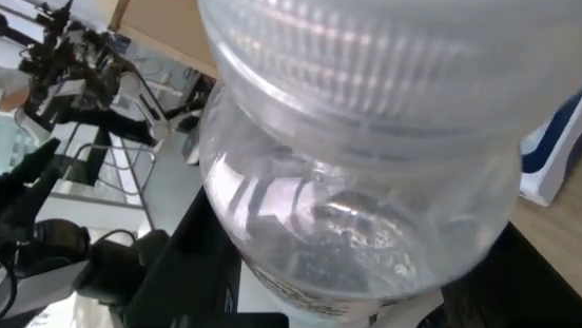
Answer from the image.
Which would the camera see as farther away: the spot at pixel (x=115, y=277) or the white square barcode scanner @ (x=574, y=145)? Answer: The spot at pixel (x=115, y=277).
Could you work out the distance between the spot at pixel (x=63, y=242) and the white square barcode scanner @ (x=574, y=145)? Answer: About 553 millimetres.
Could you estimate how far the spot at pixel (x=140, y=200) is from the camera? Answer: About 2677 millimetres.
